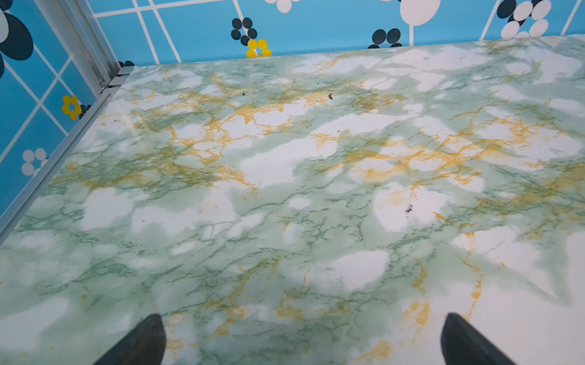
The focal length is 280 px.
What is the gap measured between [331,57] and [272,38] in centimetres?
10.2

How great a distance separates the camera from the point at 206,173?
262 mm

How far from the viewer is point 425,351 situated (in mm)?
160

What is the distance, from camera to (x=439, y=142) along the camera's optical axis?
0.846 ft

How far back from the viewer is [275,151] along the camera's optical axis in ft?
0.887

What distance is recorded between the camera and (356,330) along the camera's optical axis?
0.560 feet

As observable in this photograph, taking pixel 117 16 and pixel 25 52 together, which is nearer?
pixel 25 52

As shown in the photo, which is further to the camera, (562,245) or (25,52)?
(25,52)

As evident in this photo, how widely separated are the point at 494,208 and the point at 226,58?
0.396 metres

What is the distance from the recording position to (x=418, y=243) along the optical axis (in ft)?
0.654

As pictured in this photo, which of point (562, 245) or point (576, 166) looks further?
point (576, 166)

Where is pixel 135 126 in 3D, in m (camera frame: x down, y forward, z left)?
(-0.059, 0.317, 0.173)

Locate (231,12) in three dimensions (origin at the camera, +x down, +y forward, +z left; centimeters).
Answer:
(-22.6, 39.2, 8.5)

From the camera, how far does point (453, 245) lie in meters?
0.196

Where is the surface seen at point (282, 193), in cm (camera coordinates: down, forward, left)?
(0.8, 23.9, 0.7)

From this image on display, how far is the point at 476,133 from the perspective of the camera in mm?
261

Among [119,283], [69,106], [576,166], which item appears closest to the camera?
[119,283]

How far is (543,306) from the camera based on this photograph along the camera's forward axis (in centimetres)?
16.7

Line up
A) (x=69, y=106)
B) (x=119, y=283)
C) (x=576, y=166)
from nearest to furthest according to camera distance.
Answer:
(x=119, y=283)
(x=576, y=166)
(x=69, y=106)

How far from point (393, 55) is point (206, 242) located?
1.039 feet

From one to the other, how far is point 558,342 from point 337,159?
178 millimetres

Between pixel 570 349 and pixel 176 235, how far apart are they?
25.2cm

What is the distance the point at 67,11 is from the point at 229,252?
0.393m
